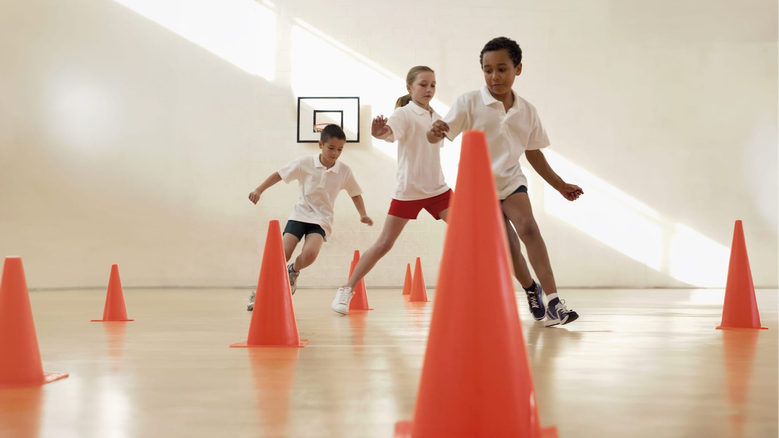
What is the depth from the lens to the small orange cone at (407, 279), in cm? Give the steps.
Edges: (409, 263), (404, 295)
Actual size across the view ≈ 30.4 cm
Size in the image = sqrt((409 - 404)^2 + (295 - 263)^2) = 32 px
Focal length ≈ 590 px
Depth = focal length * actual size / size in the image = 590 * 30.4 / 32 = 560.5 cm
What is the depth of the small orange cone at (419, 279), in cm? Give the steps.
Edges: (418, 256), (418, 302)
Actual size across the view ≈ 35.3 cm
Size in the image = 302 - 256 = 46 px
Depth = focal length * actual size / size in the image = 590 * 35.3 / 46 = 452.8 cm
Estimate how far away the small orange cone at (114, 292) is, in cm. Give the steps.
Edges: (113, 264), (113, 321)
Actual size across the view ≈ 30.3 cm
Size in the image = 321 - 264 = 57 px
Depth = focal length * actual size / size in the image = 590 * 30.3 / 57 = 313.6 cm
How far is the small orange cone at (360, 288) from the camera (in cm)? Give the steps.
Edges: (354, 250), (367, 310)
Actual size across the view ≈ 38.9 cm
Size in the image = sqrt((367 - 354)^2 + (310 - 250)^2) = 61 px
Depth = focal length * actual size / size in the image = 590 * 38.9 / 61 = 376.2 cm
